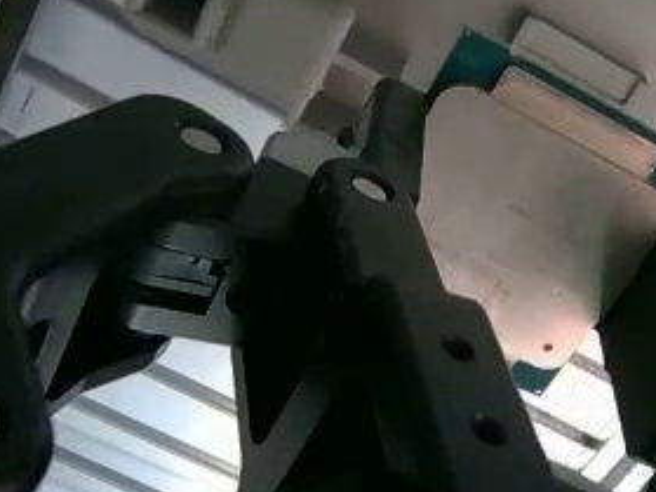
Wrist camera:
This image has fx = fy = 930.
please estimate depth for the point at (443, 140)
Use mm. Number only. 138
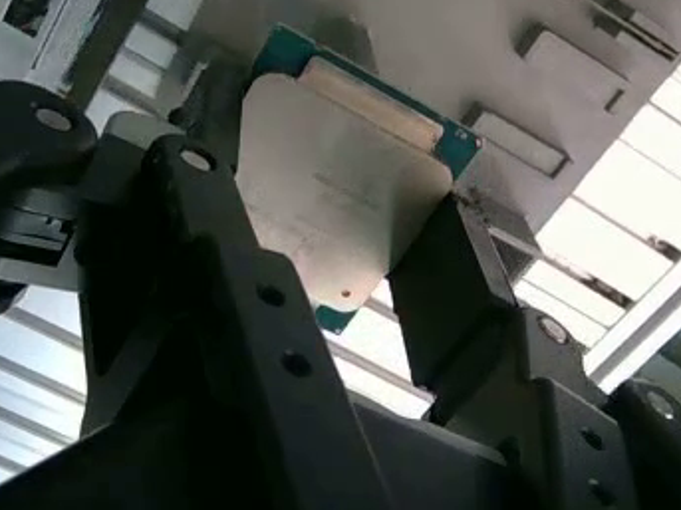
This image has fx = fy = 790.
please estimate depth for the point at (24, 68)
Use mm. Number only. 212
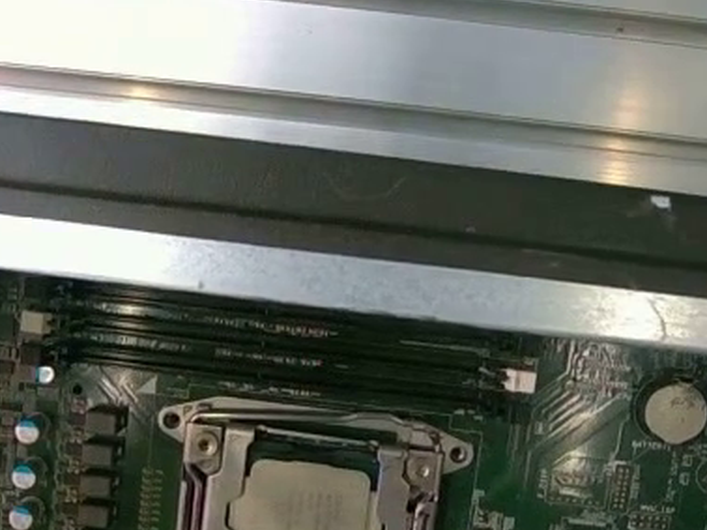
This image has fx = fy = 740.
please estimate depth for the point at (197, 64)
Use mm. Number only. 261
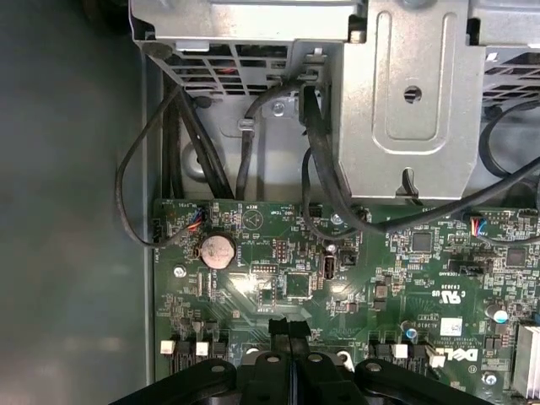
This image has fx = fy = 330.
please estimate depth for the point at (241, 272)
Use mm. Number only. 206
